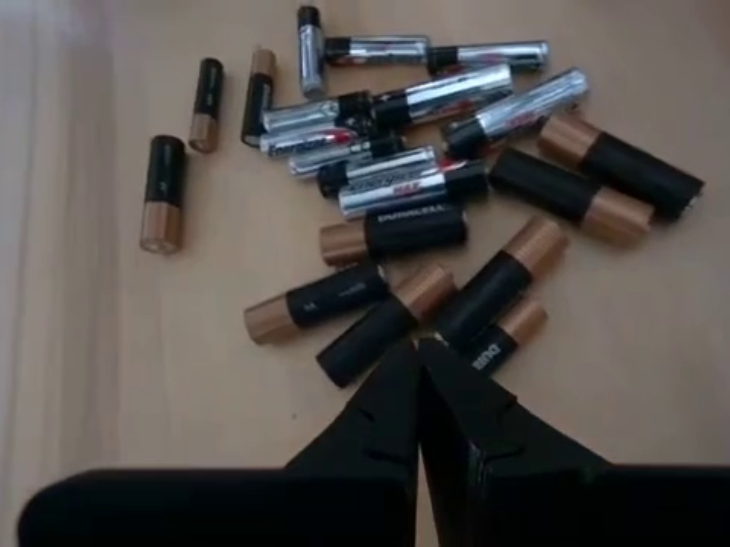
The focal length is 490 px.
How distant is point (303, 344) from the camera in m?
0.168

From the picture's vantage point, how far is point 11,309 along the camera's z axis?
8.23 inches

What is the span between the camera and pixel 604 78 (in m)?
0.171

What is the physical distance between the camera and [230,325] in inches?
7.00

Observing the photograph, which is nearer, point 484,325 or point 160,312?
point 484,325

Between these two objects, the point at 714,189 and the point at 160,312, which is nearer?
the point at 714,189

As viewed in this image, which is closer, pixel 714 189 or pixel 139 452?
pixel 714 189

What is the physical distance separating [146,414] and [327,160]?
113 mm

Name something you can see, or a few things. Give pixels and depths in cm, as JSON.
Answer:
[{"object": "batteries", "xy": [422, 181], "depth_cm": 16.6}]

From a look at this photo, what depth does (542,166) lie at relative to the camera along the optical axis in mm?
156

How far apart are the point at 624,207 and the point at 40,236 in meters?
0.234

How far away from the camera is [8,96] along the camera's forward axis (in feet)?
0.849

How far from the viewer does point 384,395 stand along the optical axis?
77mm

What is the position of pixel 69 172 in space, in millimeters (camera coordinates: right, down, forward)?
(-138, -47, 227)

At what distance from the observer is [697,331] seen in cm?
13.8

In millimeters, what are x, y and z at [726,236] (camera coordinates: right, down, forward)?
(106, -11, 144)

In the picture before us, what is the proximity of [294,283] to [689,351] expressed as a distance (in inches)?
4.89

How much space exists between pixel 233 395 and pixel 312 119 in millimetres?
108
